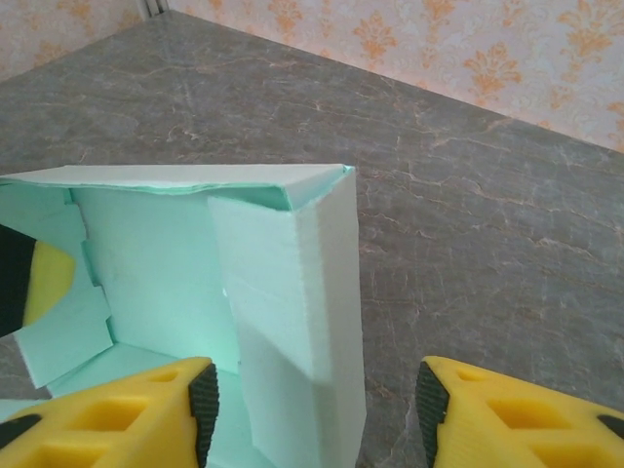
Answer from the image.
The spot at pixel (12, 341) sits 25.4 cm from the camera.
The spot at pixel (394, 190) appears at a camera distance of 33.7 cm.
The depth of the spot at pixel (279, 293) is 10.0 cm.
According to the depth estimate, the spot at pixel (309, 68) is 48.1 cm from the camera.
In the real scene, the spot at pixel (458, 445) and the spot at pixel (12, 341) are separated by 29.8 cm, point to point.
